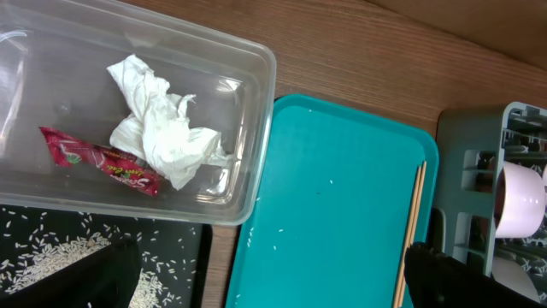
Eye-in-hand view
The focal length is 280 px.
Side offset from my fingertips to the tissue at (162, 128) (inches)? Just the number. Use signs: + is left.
+5
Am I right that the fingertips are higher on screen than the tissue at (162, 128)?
No.
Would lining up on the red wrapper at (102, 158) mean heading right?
No.
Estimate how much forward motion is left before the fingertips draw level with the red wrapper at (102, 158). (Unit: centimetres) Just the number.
19
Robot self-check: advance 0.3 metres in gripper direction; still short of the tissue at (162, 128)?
No.
